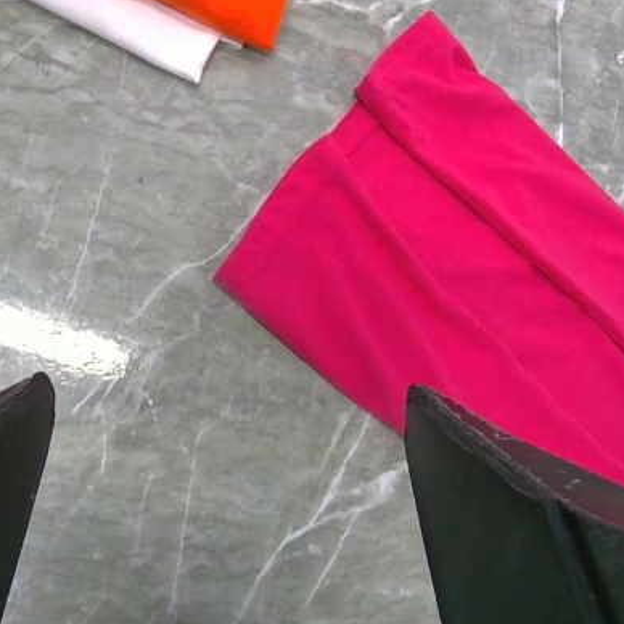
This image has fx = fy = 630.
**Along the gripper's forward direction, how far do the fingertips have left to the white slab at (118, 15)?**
270 millimeters.

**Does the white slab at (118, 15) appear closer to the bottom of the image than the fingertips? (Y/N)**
N.

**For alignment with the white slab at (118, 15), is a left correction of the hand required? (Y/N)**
Y.

